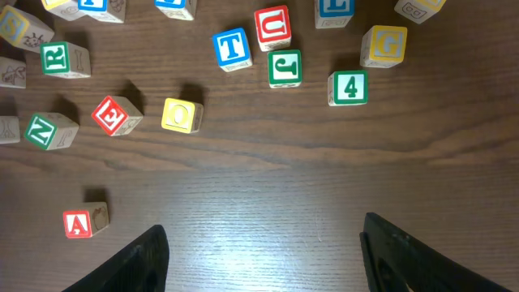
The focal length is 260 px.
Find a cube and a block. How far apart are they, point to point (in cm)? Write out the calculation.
Cube: pixel (346, 81), depth ≈ 23.8 cm
Block: pixel (383, 51), depth ≈ 23.2 cm
Offset in the image plane ≈ 4.0 cm
Depth offset = 23.8 - 23.2 = 0.6 cm
Total distance = sqrt(offset in the image plane^2 + depth offset^2) = sqrt(4.0^2 + 0.6^2) = 4.0 cm
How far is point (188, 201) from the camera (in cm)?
29.4
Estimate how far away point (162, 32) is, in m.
0.278
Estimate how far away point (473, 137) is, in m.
0.261
